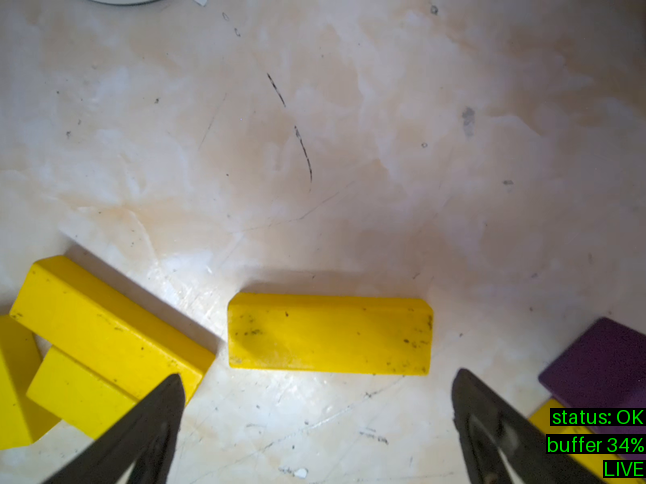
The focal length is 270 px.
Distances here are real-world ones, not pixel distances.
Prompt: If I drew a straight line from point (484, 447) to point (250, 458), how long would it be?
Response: about 11.9 cm

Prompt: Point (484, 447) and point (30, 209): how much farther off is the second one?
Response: about 4.1 cm

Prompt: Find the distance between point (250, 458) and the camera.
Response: about 14.6 cm

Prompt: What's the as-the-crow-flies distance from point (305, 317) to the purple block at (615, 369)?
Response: about 13.1 cm

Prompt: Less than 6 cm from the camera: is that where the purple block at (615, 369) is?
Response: no

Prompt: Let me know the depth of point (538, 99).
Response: about 12.7 cm

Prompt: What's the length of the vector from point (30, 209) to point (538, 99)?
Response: about 24.6 cm

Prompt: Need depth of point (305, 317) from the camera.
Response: about 12.2 cm

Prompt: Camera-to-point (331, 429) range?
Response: about 14.5 cm

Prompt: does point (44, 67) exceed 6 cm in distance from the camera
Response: yes

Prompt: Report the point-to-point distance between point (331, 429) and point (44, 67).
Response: about 21.6 cm

